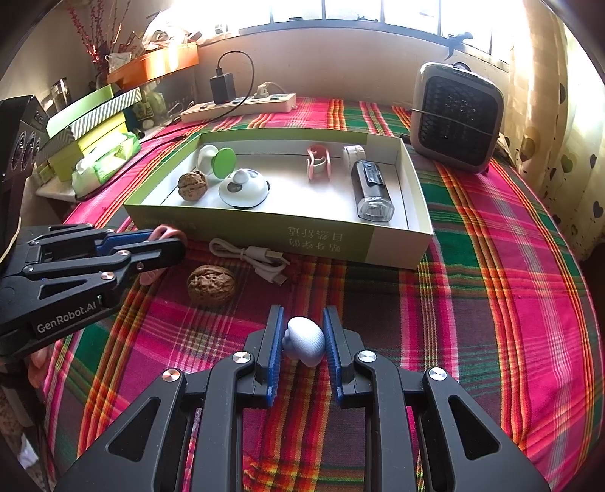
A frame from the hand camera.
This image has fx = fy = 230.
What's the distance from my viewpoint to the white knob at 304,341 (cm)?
9.8 cm

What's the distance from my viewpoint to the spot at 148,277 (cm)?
14.0 cm

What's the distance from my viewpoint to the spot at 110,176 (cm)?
27.2 cm

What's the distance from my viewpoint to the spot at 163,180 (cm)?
20.2 cm

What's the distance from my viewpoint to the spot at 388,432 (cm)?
4.4 cm

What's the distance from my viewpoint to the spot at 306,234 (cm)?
14.0 cm

